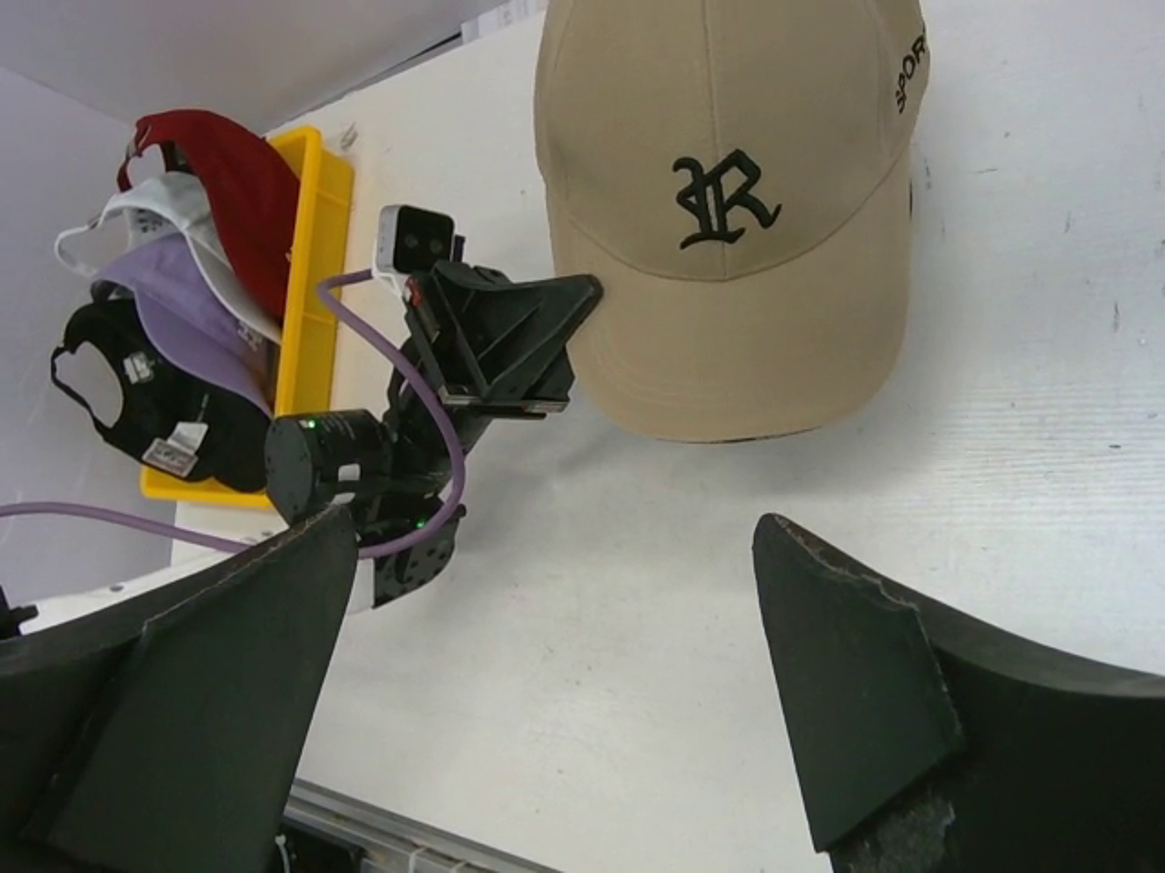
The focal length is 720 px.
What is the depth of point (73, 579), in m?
0.805
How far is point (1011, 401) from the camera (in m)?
0.394
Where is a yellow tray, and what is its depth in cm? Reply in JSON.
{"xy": [324, 173], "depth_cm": 70.2}
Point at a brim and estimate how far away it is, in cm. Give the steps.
Pixel: (770, 353)
Opposite edges: (586, 323), (908, 287)
Span in the image = √((908 − 586)² + (323 − 287)²) = 324 px
Actual span ≈ 15.1 cm
Depth = focal length × actual span / span in the image = 720 × 15.1 / 324 = 33.6 cm
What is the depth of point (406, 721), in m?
0.611
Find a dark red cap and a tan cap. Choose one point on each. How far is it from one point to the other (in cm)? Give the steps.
Dark red cap: pixel (252, 186), depth ≈ 68.6 cm
Tan cap: pixel (725, 137), depth ≈ 28.2 cm
Difference across the image ≈ 39.9 cm
Depth difference = 68.6 − 28.2 = 40.4 cm
Distance = √(difference across the image² + depth difference²) = √(39.9² + 40.4²) = 56.8 cm
